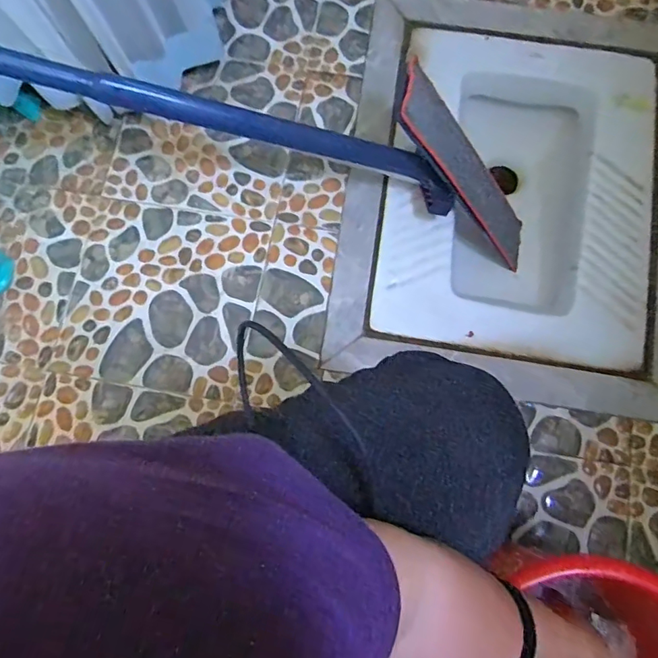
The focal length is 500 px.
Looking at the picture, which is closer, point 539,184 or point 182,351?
point 182,351

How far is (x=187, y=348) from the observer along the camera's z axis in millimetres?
815

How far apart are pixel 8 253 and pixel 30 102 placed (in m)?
0.300

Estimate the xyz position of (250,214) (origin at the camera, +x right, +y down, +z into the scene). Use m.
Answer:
(-0.135, -0.201, 0.869)

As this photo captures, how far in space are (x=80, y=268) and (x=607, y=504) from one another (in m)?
0.935

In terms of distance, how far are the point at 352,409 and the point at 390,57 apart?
0.810 metres

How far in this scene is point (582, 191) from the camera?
0.916 m

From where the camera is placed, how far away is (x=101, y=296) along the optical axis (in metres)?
0.851

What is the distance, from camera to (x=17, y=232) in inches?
34.93

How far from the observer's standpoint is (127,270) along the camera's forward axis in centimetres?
85.7

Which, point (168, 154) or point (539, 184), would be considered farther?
point (539, 184)

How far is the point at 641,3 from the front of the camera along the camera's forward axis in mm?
932

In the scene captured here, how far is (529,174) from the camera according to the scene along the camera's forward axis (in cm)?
108.9

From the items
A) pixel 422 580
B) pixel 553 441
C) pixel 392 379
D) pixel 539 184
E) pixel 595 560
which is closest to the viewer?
pixel 422 580

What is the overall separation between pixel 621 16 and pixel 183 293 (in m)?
0.991

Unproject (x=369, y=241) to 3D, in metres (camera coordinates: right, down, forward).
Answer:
(0.070, -0.150, 0.845)

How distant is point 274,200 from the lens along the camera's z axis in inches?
34.14

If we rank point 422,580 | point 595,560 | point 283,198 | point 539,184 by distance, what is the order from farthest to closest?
point 539,184 > point 283,198 > point 595,560 > point 422,580

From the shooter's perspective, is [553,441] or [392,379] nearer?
[392,379]

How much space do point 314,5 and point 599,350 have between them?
0.842 meters

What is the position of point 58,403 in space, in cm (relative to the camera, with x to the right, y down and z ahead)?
(-42.5, 11.7, 81.8)

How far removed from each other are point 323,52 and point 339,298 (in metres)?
0.489

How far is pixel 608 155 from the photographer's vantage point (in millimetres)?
932
